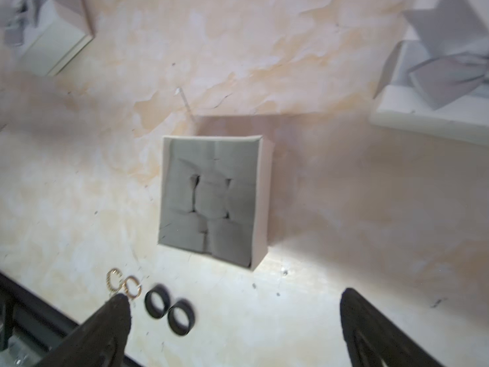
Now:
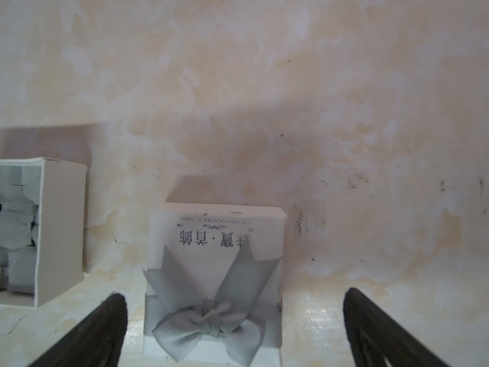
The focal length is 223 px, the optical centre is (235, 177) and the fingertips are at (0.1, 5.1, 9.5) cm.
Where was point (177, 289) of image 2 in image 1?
[453, 31]
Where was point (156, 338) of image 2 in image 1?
[409, 84]
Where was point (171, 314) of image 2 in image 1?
[438, 58]
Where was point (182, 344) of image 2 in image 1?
[452, 86]
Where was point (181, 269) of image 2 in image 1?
[468, 6]
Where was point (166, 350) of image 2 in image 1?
[421, 94]
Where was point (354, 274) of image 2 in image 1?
out of view
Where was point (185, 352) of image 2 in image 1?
[452, 97]
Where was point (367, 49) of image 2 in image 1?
out of view
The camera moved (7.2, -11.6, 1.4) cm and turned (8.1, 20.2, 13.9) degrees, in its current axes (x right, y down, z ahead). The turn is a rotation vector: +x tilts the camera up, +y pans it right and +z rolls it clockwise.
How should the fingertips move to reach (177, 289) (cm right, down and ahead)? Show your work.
In image 1: (453, 31)
Lens distortion: small
Corrected for the turn = (453, 31) rotated by (-8.1, -20.2, -13.9) degrees = (301, 68)
Shift in y = 68 - 289 = -221 px
Pixels from centre = 68 - 177 = -109 px
Depth = (focal length * move down - pixels from centre * move ahead) / shift = (223 * (-11.6) - (-109) * 1.4) / (-221) = (-2586.8 - (-152.6)) / (-221) = -2434.2 / (-221) = 11.0 cm
Right of the camera ≈ -2.8 cm
Down from the camera ≈ 5.2 cm
From the fingertips = (right, down, depth) - fingertips = (-2.8, 5.2, 11.0) - (0.1, 5.1, 9.5) = (-2.9, 0.1, 1.5) cm
Would the fingertips close on that exact spot? maybe
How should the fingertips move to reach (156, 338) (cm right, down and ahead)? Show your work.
In image 1: (409, 84)
Lens distortion: small
Corrected for the turn = (409, 84) rotated by (-8.1, -20.2, -13.9) degrees = (285, 108)
Shift in y = 108 - 338 = -230 px
Pixels from centre = 108 - 177 = -69 px
Depth = (focal length * move down - pixels from centre * move ahead) / shift = (223 * (-11.6) - (-69) * 1.4) / (-230) = (-2586.8 - (-96.6)) / (-230) = -2490.2 / (-230) = 10.8 cm
Right of the camera ≈ -3.8 cm
Down from the camera ≈ 7.3 cm
From the fingertips = (right, down, depth) - fingertips = (-3.8, 7.3, 10.8) - (0.1, 5.1, 9.5) = (-3.9, 2.2, 1.3) cm
Would the fingertips close on that exact spot? no
